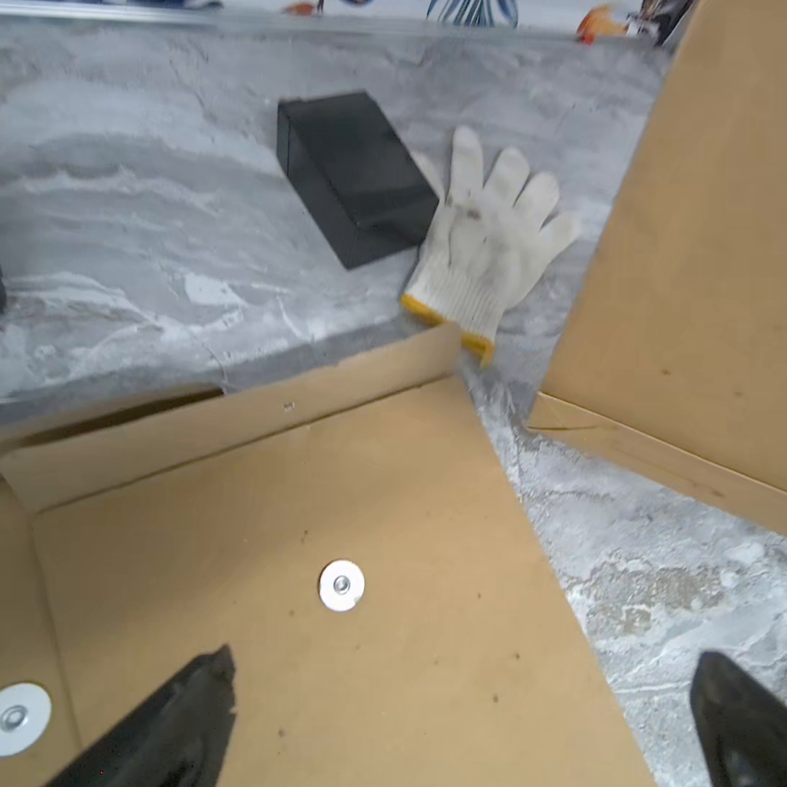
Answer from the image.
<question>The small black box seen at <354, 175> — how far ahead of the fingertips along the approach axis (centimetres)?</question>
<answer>30.1cm.</answer>
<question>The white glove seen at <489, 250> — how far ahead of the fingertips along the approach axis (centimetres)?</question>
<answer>35.2cm.</answer>
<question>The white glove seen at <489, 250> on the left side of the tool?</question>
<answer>No.</answer>
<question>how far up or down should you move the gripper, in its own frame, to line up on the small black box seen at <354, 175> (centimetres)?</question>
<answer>Up 7.2cm.</answer>
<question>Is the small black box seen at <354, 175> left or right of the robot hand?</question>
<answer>Left.</answer>
